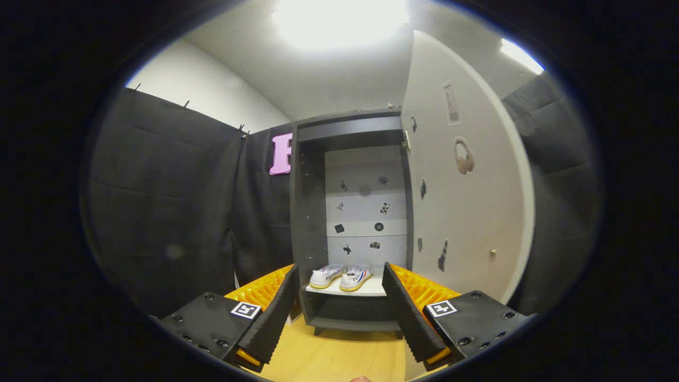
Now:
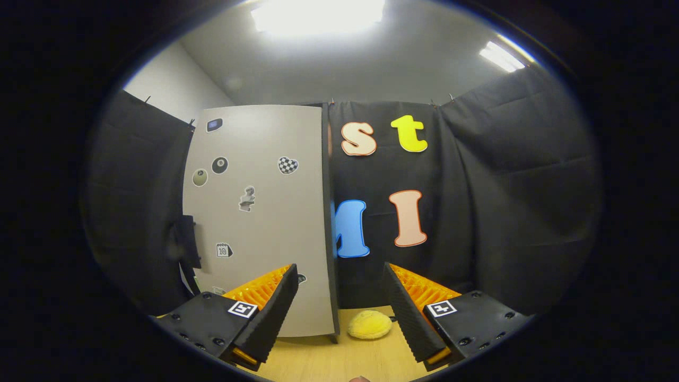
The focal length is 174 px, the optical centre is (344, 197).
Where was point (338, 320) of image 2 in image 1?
hidden
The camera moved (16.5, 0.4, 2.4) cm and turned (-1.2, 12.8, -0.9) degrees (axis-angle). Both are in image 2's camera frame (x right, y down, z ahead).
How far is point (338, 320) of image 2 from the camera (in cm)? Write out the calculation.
Match in image 1: hidden, so can't triangulate
Depth by eye: about 39.5 cm
